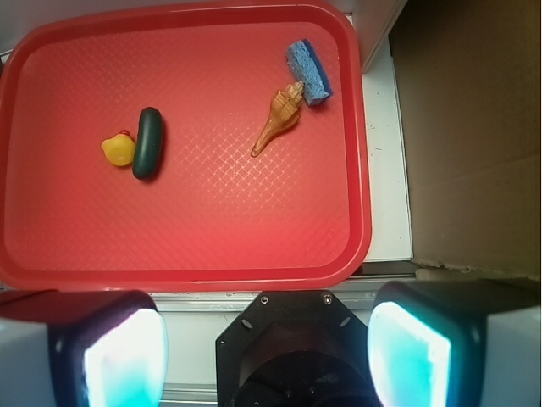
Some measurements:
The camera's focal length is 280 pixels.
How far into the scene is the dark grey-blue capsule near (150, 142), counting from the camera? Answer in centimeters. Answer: Its depth is about 28.2 cm.
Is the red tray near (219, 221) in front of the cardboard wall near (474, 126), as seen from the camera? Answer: no
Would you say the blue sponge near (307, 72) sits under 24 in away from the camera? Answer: yes
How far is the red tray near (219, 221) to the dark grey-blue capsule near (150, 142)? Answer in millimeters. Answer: My estimate is 107 mm.
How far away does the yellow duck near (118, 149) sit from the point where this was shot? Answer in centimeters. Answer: 28.3 cm, roughly.
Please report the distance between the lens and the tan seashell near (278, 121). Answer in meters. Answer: 0.289 m, roughly.
